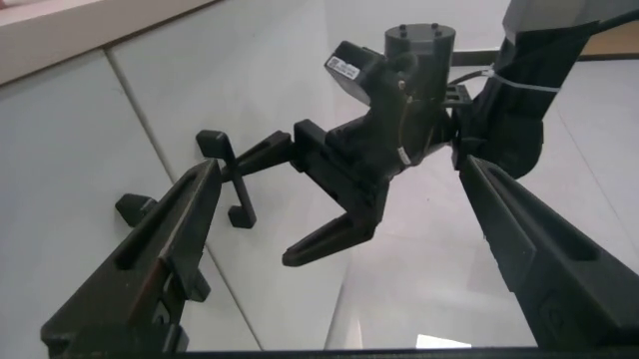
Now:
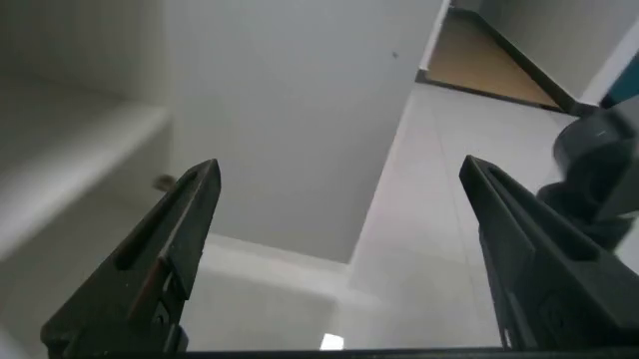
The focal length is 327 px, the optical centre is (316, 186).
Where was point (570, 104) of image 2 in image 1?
out of view
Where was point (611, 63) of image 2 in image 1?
out of view
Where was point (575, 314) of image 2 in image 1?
on the gripper
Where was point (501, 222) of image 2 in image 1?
on the gripper
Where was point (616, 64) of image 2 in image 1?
out of view
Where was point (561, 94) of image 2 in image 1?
out of view
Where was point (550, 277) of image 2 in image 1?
on the gripper
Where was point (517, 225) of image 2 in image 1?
on the gripper
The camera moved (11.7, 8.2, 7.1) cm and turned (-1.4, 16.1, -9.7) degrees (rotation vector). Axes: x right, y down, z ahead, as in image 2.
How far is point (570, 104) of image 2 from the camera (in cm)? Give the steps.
Match in image 1: out of view, so can't triangulate
Estimated depth ≈ 184.3 cm
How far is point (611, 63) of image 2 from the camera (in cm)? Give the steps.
Match in image 1: out of view, so can't triangulate
Estimated depth ≈ 170.0 cm
